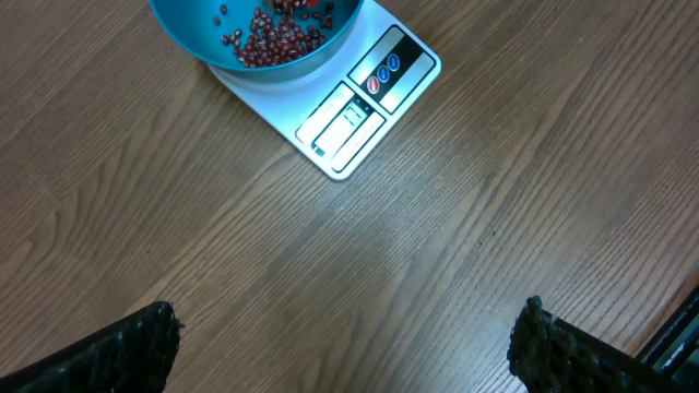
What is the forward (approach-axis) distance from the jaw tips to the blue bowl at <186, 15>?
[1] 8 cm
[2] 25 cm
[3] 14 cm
[2] 25 cm
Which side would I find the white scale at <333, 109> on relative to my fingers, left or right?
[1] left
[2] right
[1] left
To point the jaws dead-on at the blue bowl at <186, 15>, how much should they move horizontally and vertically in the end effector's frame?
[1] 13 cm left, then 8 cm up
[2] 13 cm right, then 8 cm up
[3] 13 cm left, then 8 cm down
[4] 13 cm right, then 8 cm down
[1] 13 cm left, then 8 cm up
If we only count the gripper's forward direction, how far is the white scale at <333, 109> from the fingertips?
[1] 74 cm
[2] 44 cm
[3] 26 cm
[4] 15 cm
[3] 26 cm
